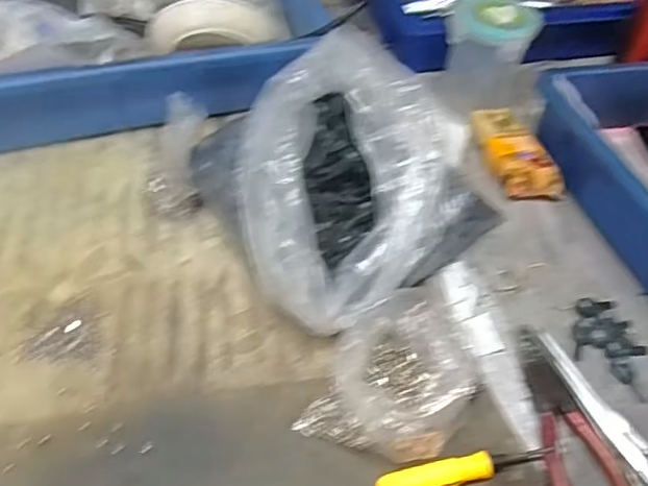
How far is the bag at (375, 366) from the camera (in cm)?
38.6
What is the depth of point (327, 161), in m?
0.42
